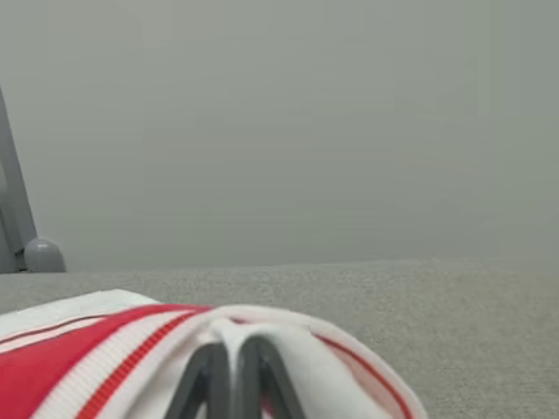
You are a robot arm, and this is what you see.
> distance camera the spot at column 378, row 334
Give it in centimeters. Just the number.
32.1
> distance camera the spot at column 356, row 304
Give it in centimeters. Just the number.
35.0
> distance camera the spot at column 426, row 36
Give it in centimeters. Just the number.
57.5
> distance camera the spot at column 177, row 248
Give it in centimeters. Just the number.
66.8
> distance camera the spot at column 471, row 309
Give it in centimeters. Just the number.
34.6
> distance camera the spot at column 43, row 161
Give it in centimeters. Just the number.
61.8
